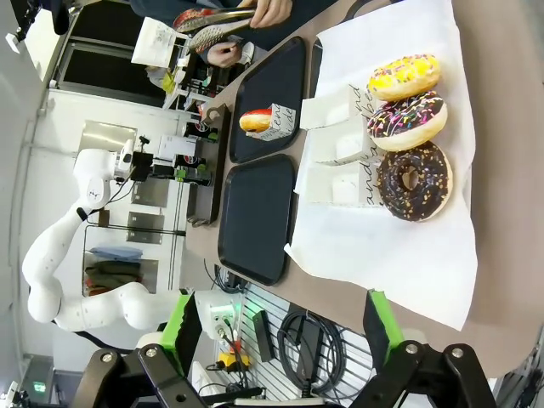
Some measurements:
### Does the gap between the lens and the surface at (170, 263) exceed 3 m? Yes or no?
yes

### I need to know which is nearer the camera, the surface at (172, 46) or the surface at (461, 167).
the surface at (461, 167)

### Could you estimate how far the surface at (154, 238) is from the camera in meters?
Around 3.57 m.

